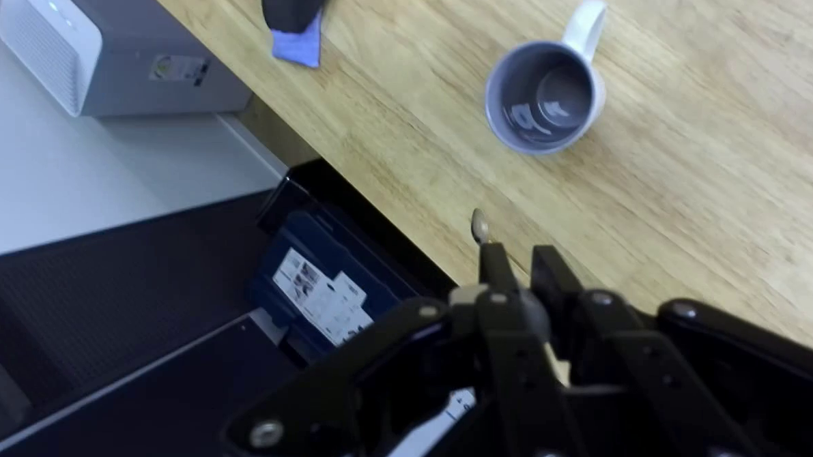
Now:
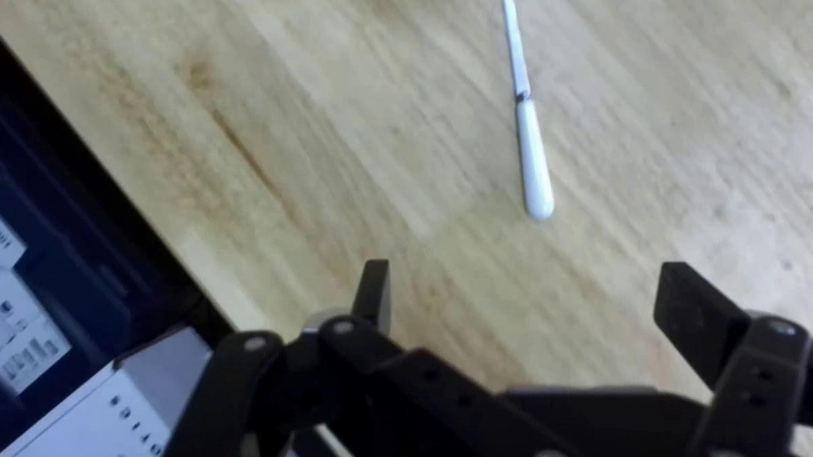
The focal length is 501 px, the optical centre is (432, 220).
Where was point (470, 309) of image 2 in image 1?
hidden
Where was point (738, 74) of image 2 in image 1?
[784, 182]
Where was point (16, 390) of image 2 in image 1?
hidden
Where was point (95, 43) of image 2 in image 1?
[429, 215]
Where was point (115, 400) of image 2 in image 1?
hidden
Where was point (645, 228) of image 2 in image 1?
[743, 271]
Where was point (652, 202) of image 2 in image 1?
[745, 257]
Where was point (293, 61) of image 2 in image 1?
[526, 210]
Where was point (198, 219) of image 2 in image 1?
hidden
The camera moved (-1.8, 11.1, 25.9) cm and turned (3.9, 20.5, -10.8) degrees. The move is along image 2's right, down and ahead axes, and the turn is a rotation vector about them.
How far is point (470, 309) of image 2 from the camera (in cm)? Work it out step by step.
In image 1: hidden, so can't triangulate
Depth ≈ 27.3 cm
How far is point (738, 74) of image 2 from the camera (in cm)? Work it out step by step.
In image 1: (784, 182)
Lens distortion: small
Without the rotation = (784, 182) rotated by (-3.9, -20.5, 10.8) degrees = (561, 261)
Disparity in y = 261 - 74 = 187 px
Pixels from centre = 261 - 220 = 41 px
Depth = (focal length × move down - pixels from centre × move ahead) / disparity = (501 × 11.1 - 41 × 25.9) / 187 = (5561.1 - 1061.9) / 187 = 4499.2 / 187 = 24.1 cm
